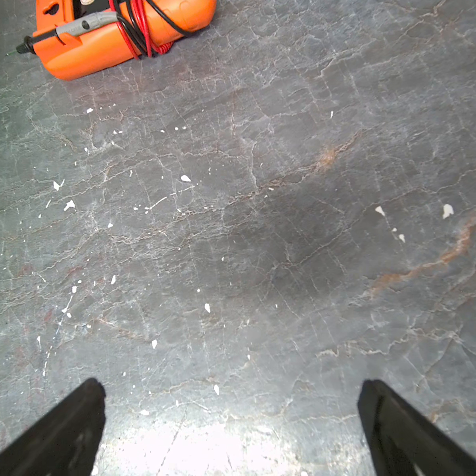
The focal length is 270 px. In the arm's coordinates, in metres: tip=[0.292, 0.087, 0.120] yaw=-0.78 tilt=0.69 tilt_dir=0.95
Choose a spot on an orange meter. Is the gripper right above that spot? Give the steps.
Orange meter: at (89, 35)
Spot straight below the gripper: (258, 343)
Gap right in the image ≈ -0.138 m
Gap up in the image ≈ 0.233 m
Image right, in the arm's axes = (cos(yaw), sin(yaw)) = (cos(-0.78), sin(-0.78)) = (0.711, -0.703)
Image up, in the arm's axes = (-sin(yaw), cos(yaw)) = (0.703, 0.711)
Move = gap right · image right + gap up · image up = -0.138 · (0.711, -0.703) + 0.233 · (0.703, 0.711) = (0.066, 0.263) m
Goal = tip + move = (0.292, 0.087) + (0.066, 0.263) = (0.358, 0.350) m
Length of the move = √(0.066² + 0.263²) = 0.271 m
Lined up (within 0.02 m)? 0.271 ≥ 0.02, so no
